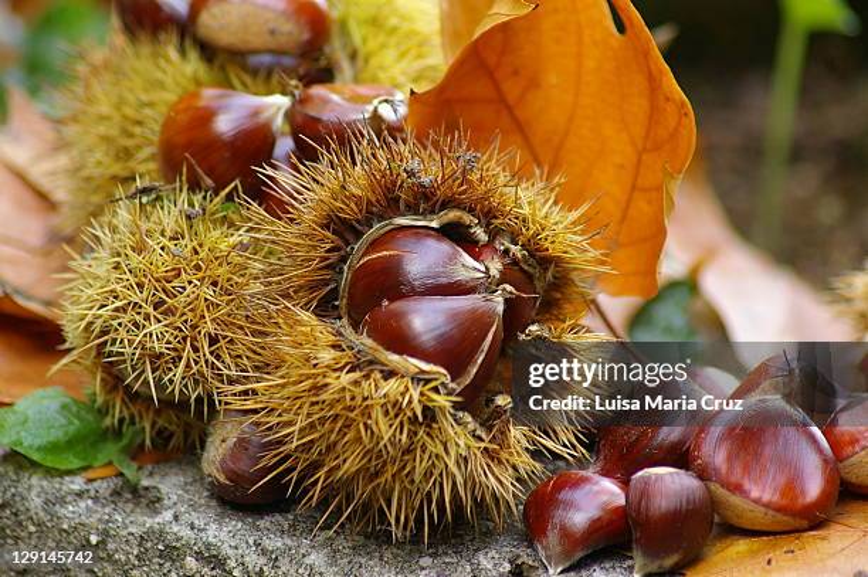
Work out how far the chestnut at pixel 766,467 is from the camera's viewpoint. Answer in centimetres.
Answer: 33.0 centimeters.
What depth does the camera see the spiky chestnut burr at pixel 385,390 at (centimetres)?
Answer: 31.3 centimeters.
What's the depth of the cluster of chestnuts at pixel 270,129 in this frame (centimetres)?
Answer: 37.7 centimeters.
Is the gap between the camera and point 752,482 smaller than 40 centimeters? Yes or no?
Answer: Yes.
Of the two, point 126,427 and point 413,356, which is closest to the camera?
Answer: Point 413,356.
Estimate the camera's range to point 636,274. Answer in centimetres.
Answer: 38.6 centimeters.
